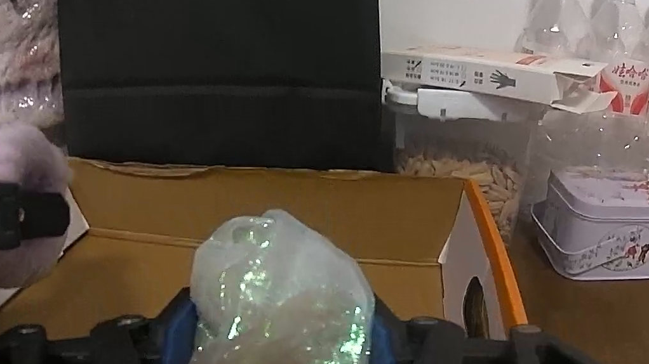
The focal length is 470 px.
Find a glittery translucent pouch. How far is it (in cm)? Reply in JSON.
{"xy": [284, 304], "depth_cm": 11.4}
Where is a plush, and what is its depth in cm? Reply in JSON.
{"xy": [16, 155], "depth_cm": 17.1}
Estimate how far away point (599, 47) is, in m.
0.325
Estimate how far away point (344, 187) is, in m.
0.314
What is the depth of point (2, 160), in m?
0.160
